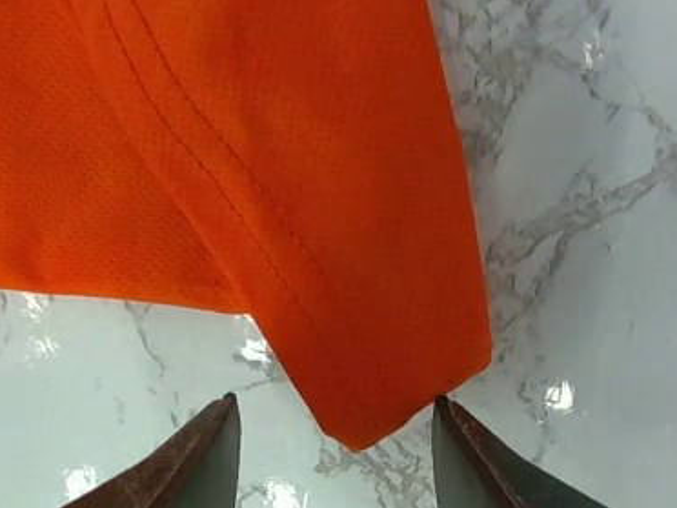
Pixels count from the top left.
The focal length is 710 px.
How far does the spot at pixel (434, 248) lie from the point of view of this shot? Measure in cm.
It's 13.4 centimeters away.
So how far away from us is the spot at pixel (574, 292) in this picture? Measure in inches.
Somewhere near 5.7 inches.
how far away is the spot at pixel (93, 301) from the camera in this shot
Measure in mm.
Roughly 167 millimeters from the viewpoint.
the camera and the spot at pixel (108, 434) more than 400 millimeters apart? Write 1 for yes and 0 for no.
0
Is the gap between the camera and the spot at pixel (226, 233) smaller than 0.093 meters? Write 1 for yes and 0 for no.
0
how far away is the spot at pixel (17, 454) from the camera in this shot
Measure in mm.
Roughly 188 millimeters.
